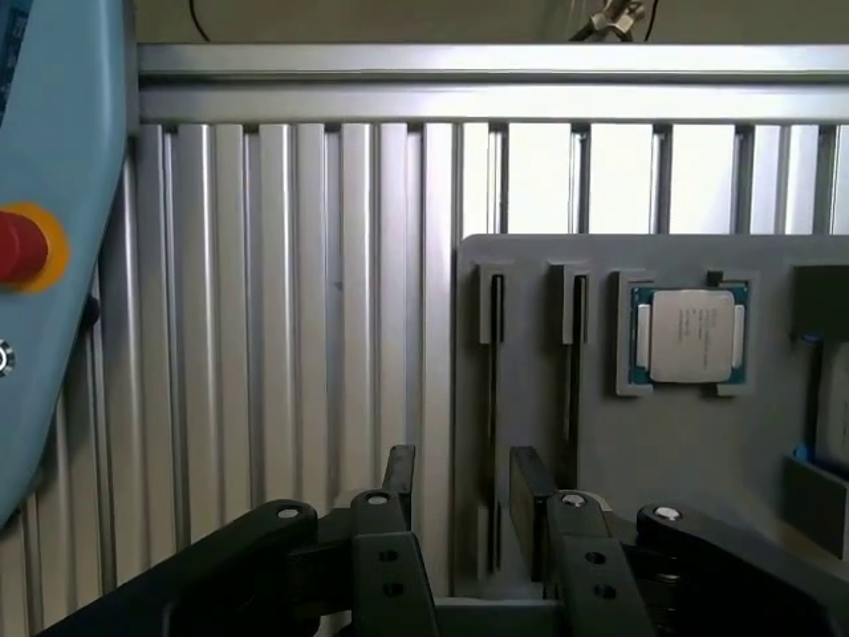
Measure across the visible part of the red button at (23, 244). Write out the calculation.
Physical size: about 2.5 cm
Edges: (23, 216), (23, 280)
Apparent size = 280 - 216 = 64 px
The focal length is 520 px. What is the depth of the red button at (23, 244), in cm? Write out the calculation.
Distance from the camera = focal length * physical size / apparent size = 520 * 2.5 / 64 = 20.3 cm
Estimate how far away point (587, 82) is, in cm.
25.2
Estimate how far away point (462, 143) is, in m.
0.255
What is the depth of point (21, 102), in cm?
21.2
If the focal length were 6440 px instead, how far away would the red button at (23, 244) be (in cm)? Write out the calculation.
Distance from the camera = focal length * physical size / apparent size = 6440 * 2.5 / 64 = 251.6 cm
